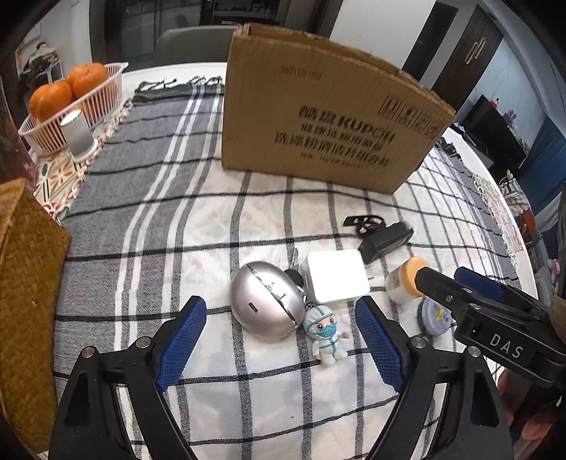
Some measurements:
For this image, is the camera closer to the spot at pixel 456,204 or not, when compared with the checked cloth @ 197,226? no
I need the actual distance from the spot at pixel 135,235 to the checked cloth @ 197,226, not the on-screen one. They're about 6.6 cm apart.
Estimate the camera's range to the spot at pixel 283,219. Around 22.0 cm.
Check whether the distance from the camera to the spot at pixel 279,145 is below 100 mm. no
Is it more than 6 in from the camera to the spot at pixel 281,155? yes
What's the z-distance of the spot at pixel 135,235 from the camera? 17.7 cm from the camera.
